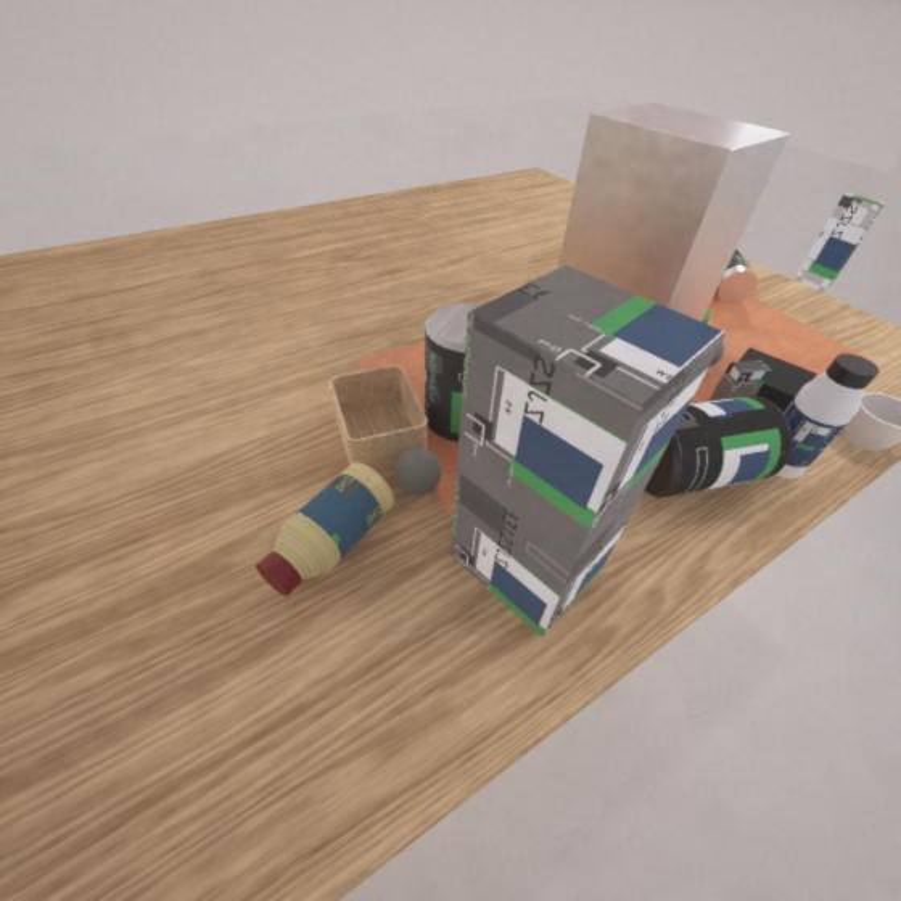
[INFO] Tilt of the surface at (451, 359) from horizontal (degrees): 90
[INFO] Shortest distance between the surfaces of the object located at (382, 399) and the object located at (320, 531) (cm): 1.5
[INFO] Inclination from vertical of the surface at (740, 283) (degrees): 0
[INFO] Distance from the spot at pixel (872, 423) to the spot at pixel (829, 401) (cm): 11.5
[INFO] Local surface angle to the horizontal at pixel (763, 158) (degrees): 90
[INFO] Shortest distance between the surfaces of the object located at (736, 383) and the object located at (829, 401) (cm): 4.9
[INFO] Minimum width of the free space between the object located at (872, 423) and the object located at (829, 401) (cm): 6.3
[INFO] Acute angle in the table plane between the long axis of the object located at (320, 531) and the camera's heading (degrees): 32
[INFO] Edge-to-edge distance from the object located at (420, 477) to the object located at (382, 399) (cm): 0.5
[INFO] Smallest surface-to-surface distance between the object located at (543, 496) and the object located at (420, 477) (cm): 4.8
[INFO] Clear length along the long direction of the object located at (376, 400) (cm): 8.7
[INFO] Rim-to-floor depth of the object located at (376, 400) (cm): 4.4
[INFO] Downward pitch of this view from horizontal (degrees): 46
